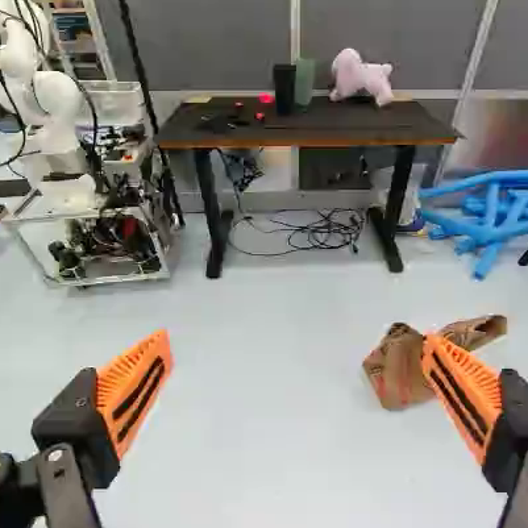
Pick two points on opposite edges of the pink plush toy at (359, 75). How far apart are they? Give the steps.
Actual span: about 24.6 cm
Opposite edges: (331, 73), (389, 79)
Span in the image = sqrt((389 - 331)^2 + (79 - 73)^2) = 58 px
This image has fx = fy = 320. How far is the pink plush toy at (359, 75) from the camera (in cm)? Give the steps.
Depth = focal length * actual span / span in the image = 320 * 24.6 / 58 = 135.7 cm
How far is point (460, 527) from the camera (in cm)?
78.7
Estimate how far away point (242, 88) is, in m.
1.433
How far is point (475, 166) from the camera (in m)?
1.823
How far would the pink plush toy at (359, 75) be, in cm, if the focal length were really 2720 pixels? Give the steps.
Depth = focal length * actual span / span in the image = 2720 * 24.6 / 58 = 1153.7 cm
